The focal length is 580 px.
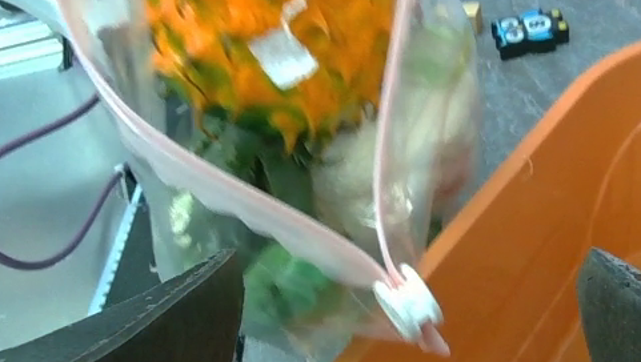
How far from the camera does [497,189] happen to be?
0.21 meters

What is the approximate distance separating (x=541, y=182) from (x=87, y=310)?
0.38m

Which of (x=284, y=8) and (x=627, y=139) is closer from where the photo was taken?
(x=284, y=8)

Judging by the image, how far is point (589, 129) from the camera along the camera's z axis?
0.25 metres

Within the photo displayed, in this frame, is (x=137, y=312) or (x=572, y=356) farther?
(x=572, y=356)

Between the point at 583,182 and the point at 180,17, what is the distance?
191mm

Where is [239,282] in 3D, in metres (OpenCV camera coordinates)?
(-0.020, 0.026, 0.149)

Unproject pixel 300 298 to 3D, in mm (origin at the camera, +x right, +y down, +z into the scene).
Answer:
(-6, 39, 193)

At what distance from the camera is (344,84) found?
21.1 cm

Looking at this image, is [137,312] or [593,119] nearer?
[137,312]

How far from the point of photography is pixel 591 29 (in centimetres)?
53.9

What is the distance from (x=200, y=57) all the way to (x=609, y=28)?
18.61 inches

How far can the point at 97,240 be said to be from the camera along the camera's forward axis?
0.54m

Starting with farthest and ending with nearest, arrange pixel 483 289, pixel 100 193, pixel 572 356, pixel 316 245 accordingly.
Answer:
pixel 100 193
pixel 572 356
pixel 483 289
pixel 316 245

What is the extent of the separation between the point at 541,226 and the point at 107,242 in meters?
0.40

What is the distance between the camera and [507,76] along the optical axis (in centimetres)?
52.8

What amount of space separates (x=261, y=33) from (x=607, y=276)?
0.14 meters

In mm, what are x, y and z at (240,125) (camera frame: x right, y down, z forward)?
(-27, -20, 212)

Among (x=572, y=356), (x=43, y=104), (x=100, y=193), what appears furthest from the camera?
(x=43, y=104)

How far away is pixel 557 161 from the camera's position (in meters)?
0.24

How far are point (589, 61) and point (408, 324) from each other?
0.44 meters

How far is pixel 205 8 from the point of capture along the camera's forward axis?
0.661 ft

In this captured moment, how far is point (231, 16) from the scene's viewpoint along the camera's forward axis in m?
0.20
